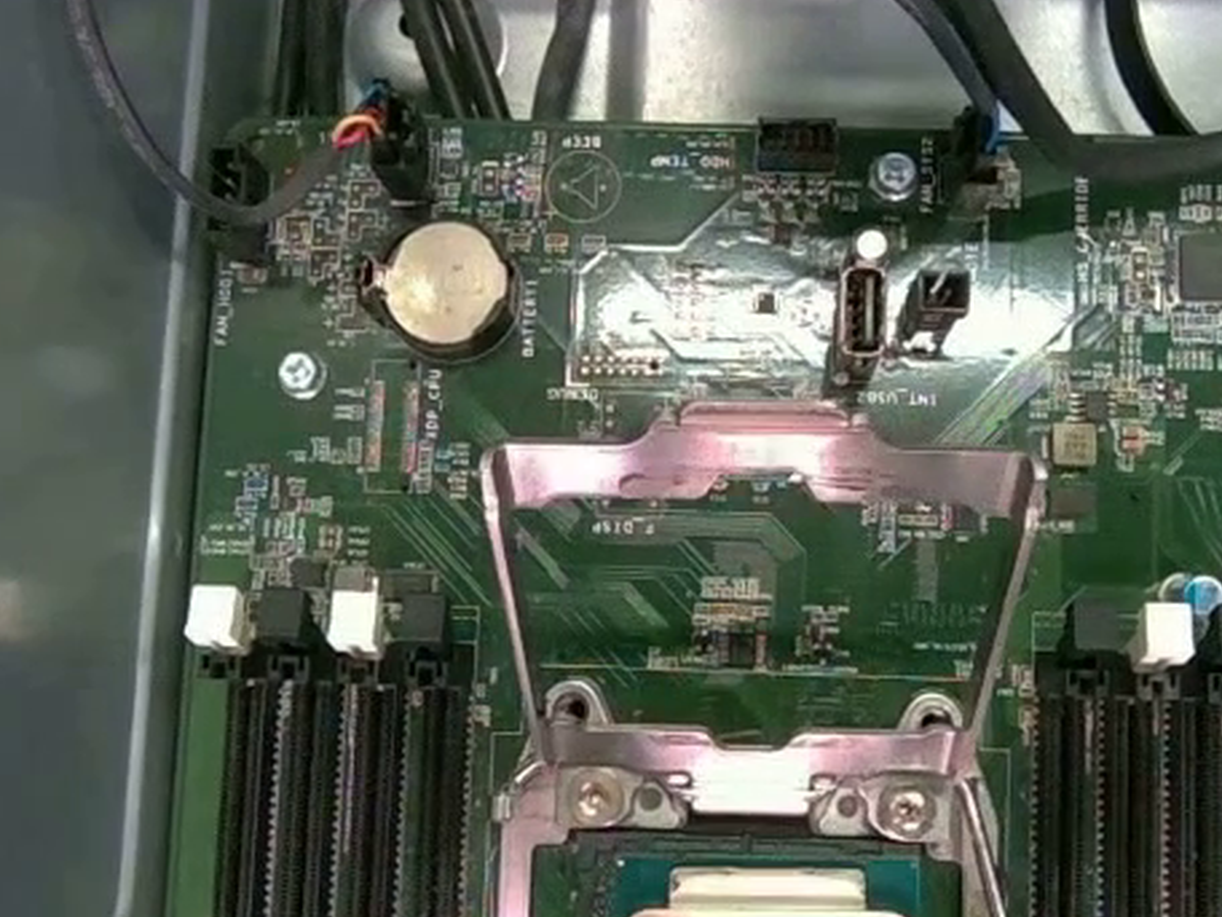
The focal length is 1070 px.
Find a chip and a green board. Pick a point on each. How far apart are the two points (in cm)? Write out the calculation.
Chip: at (1209, 258), depth ≈ 17.0 cm
Green board: at (751, 612), depth ≈ 16.6 cm
Offset in the image plane ≈ 9.3 cm
Depth offset = 17.0 - 16.6 = 0.4 cm
Straight-line distance = √(offset in the image plane² + depth offset²) = √(9.3² + 0.4²) = 9.3 cm
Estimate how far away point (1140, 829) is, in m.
0.16
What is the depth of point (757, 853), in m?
0.16
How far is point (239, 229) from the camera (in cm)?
16.6
